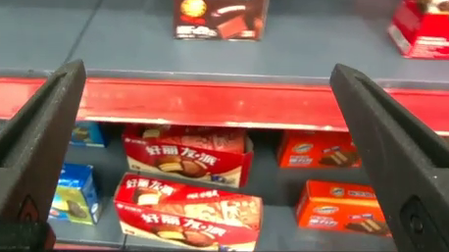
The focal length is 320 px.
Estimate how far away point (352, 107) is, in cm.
10.8
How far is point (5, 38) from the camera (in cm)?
34.6
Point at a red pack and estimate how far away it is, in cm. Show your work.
Location: (205, 219)
Edges: (115, 202), (259, 229)
Size in the image = √((259 − 115)² + (229 − 202)²) = 147 px
Actual size ≈ 23.4 cm
Distance from the camera = focal length × actual size ÷ size in the image = 320 × 23.4 ÷ 147 = 50.9 cm
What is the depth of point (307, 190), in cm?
55.5
